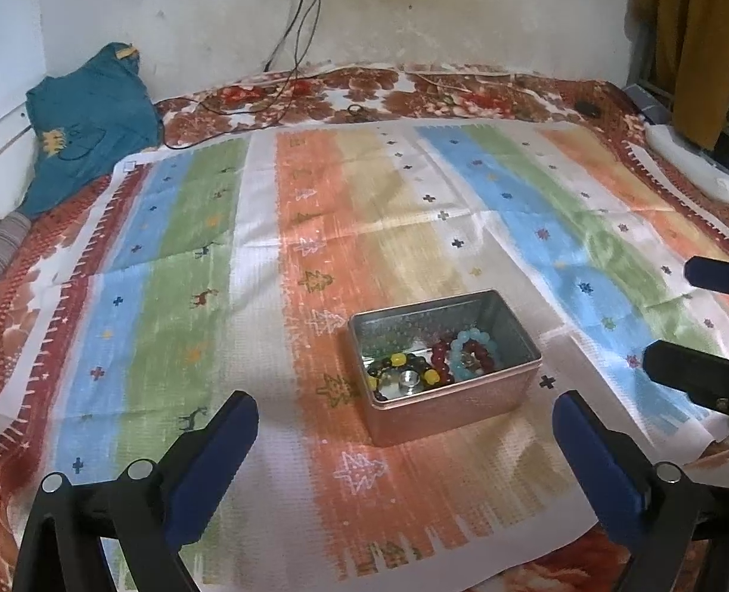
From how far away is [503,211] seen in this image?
53.0cm

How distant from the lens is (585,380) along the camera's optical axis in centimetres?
29.9

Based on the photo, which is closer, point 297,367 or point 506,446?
point 506,446

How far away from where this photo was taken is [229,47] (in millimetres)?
859

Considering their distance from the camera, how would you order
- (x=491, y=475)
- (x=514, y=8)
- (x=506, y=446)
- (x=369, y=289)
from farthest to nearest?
(x=514, y=8) > (x=369, y=289) > (x=506, y=446) > (x=491, y=475)

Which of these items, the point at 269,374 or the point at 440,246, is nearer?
the point at 269,374

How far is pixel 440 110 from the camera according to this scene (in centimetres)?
87.1

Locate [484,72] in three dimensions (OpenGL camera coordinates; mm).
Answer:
(370, 728, -983)

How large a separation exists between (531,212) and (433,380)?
36.2 cm

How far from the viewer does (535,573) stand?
0.17 metres

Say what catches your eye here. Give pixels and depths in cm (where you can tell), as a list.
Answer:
- striped cloth [190,271]: 43.7 cm
- open metal tin [456,407]: 26.5 cm
- teal garment [90,110]

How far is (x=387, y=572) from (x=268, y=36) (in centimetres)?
119.9

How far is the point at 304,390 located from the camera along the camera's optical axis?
32.0cm

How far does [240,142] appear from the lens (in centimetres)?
71.5

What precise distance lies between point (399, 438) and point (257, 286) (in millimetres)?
241

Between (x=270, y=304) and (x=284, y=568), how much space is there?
0.27 m

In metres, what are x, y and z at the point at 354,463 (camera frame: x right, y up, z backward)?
(-0.010, -0.133, -0.272)

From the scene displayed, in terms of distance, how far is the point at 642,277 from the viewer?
0.42 m
